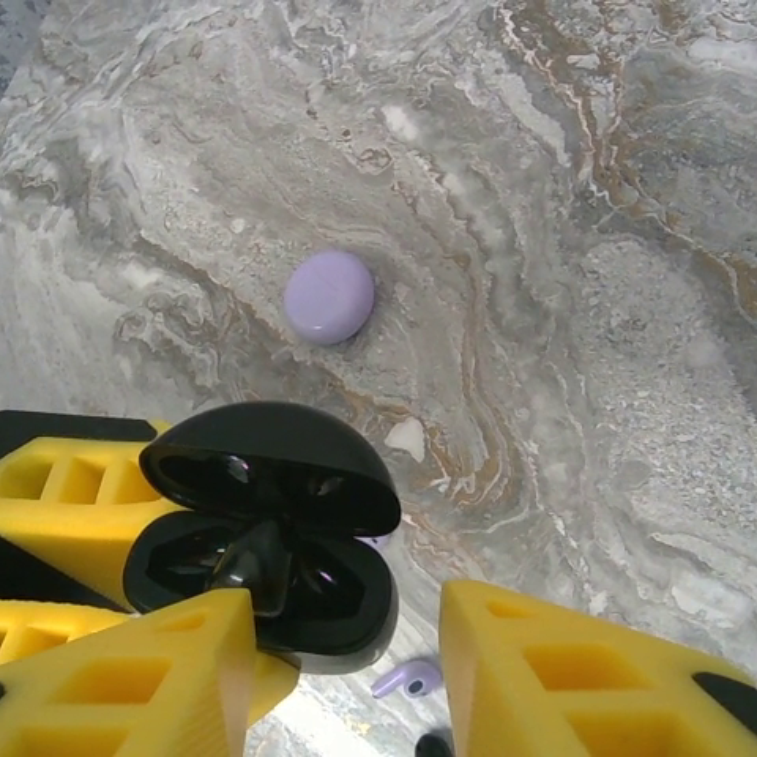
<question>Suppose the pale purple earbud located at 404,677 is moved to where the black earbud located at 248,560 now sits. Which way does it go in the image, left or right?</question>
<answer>left</answer>
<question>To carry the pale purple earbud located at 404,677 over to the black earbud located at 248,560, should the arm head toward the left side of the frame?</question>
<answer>yes</answer>
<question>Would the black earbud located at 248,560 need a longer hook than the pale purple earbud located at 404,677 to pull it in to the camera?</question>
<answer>no</answer>
